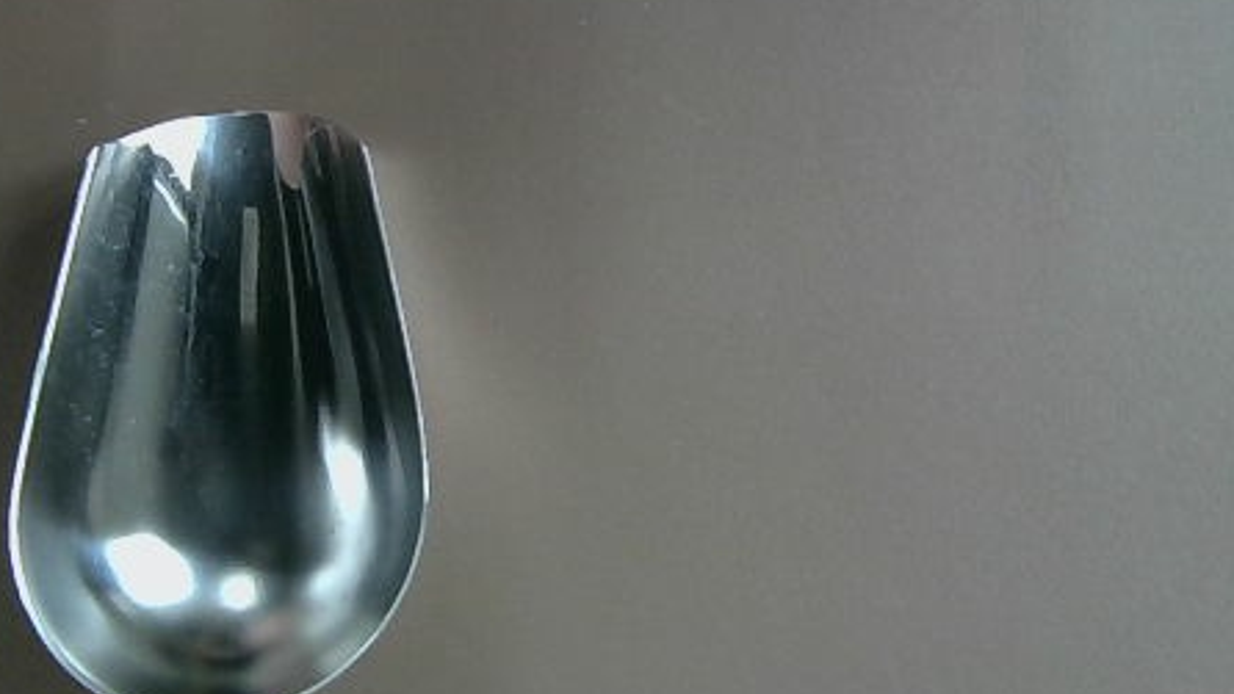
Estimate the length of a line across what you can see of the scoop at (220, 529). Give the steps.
Real size ~ 9.8 cm
Edges: (13, 486), (413, 570)
Size in pixels = sqrt((413 - 13)**2 + (570 - 486)**2) = 409 px
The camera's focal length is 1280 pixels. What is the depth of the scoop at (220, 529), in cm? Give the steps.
Depth = focal length * real size / size in pixels = 1280 * 9.8 / 409 = 30.7 cm
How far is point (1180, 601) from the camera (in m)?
0.332
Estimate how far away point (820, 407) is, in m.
0.335
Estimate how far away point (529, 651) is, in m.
0.337
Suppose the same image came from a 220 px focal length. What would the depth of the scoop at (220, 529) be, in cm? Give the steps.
Depth = focal length * real size / size in pixels = 220 * 9.8 / 409 = 5.3 cm
